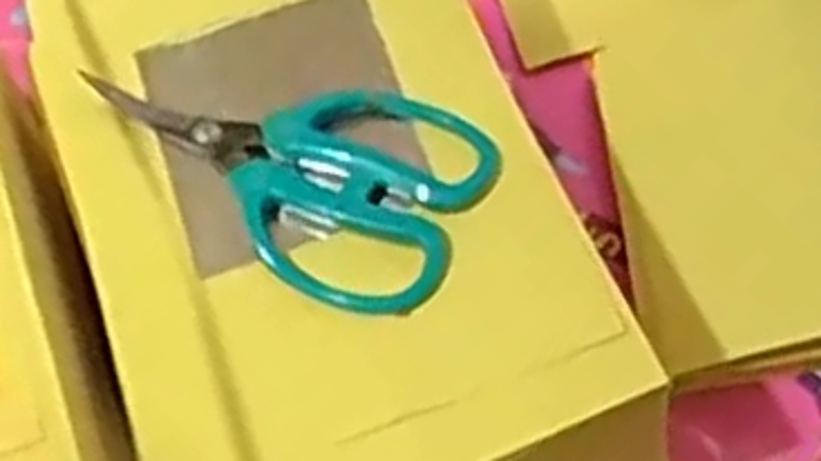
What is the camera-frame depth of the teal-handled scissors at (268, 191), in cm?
52.1
